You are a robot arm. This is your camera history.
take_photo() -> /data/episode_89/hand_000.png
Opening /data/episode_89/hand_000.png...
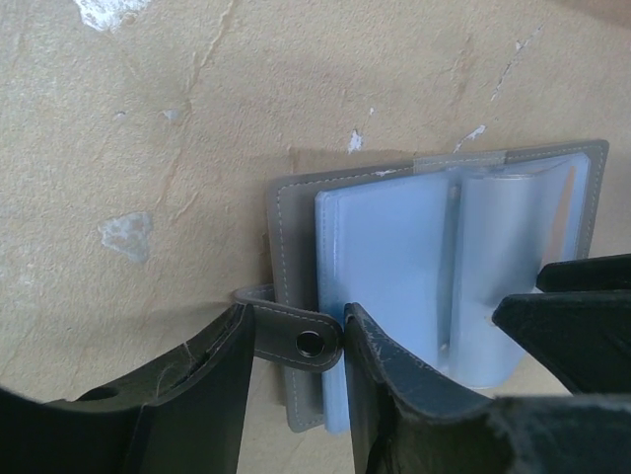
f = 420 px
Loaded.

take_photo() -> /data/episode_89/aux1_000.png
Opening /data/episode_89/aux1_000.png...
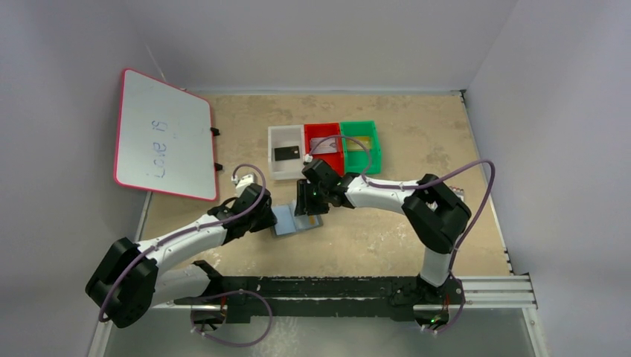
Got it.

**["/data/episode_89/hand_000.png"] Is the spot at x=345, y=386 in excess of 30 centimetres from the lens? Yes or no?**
no

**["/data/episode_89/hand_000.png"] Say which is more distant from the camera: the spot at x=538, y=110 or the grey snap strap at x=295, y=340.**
the spot at x=538, y=110

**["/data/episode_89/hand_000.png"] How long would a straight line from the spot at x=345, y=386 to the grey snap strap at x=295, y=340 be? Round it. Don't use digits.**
four centimetres

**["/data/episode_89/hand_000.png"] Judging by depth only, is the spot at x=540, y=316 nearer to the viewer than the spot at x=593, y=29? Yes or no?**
yes

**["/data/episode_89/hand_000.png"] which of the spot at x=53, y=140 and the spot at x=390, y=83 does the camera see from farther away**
the spot at x=390, y=83

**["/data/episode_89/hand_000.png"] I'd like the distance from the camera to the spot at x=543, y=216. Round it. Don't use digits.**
seventeen centimetres

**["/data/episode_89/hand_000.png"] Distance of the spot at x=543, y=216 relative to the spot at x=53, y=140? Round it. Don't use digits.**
eighteen centimetres

